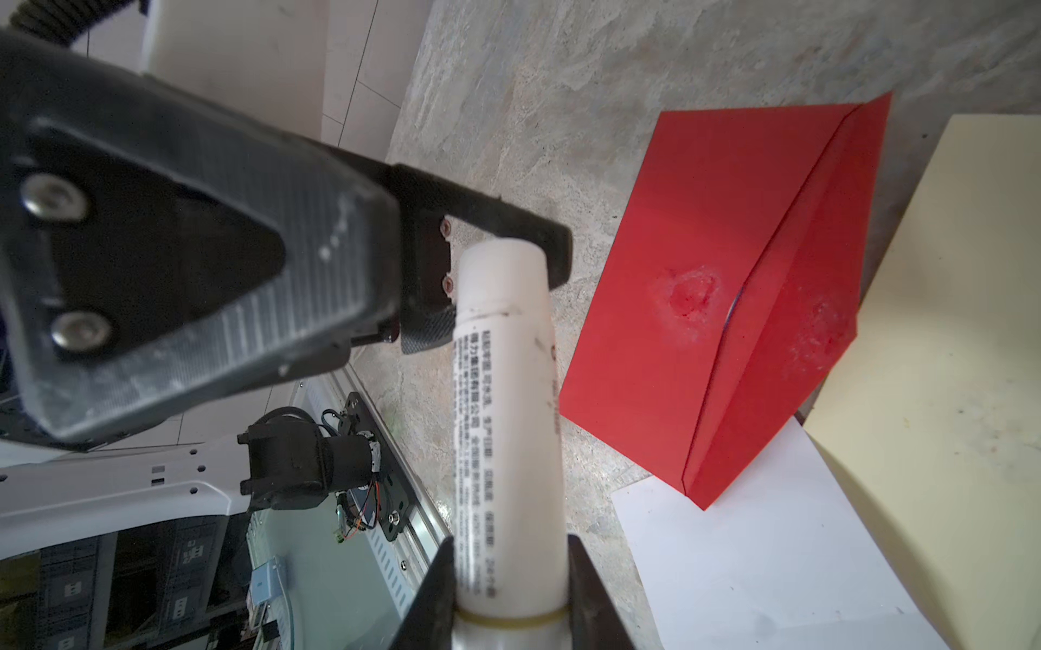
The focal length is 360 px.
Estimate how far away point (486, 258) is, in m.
0.086
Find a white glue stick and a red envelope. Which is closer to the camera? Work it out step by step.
White glue stick: at (511, 531), depth ≈ 7.1 cm
Red envelope: at (721, 326), depth ≈ 22.2 cm
Depths: 7.1 < 22.2
Answer: white glue stick
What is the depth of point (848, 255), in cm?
16.7
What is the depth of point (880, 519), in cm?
17.2
